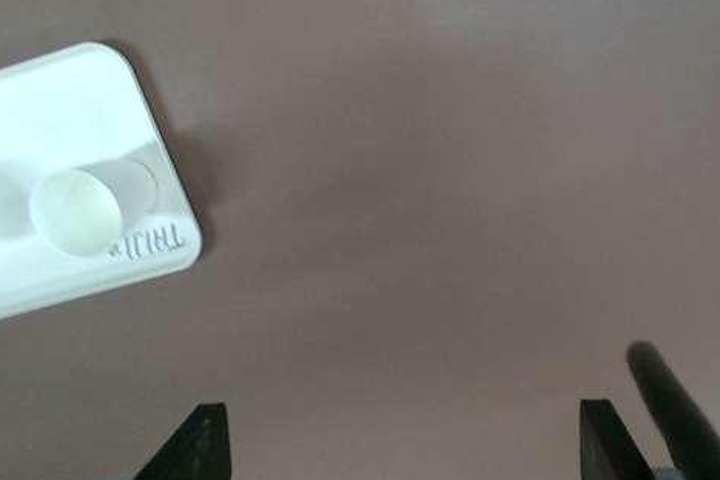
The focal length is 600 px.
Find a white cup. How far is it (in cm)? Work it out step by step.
Location: (80, 209)
Edge pixels: (87, 167), (103, 251)
Apparent size = sqrt((103 - 87)^2 + (251 - 167)^2) = 86 px
Real size: about 7.2 cm
Distance = focal length * real size / apparent size = 600 * 7.2 / 86 = 50.2 cm
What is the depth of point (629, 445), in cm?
12.3
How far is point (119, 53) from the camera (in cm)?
52.6
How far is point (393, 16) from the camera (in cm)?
50.8
